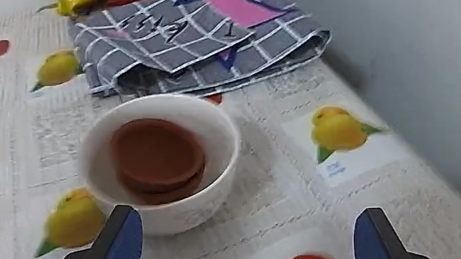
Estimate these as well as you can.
Question: narrower than 5 centimeters, the brown bowl at column 155, row 154?
[1] No
[2] Yes
Answer: [1]

Question: Depth of the white bowl at column 215, row 130 from the viewer?
[1] 32.9 centimeters
[2] 69.5 centimeters
Answer: [1]

Question: Using depth, how far is the brown bowl at column 155, row 154 from the white bowl at column 215, row 130?
[1] 20.4 centimeters
[2] 5.2 centimeters
[3] 10.3 centimeters
[4] 40.4 centimeters
Answer: [2]

